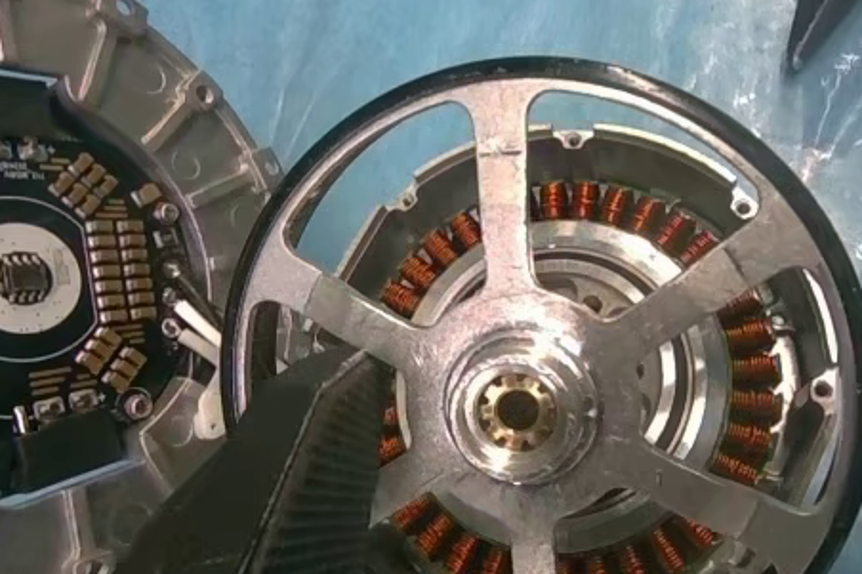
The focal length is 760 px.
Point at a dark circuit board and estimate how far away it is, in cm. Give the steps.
Position in the image: (23, 298)
Edges: (51, 96), (51, 477)
Apparent span = 477 - 96 = 381 px
Actual span ≈ 5.6 cm
Depth = focal length × actual span / apparent span = 760 × 5.6 / 381 = 11.2 cm
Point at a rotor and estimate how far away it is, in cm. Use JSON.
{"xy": [529, 401], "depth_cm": 8.9}
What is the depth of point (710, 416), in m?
0.114
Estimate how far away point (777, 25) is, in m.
0.176
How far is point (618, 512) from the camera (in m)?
0.108
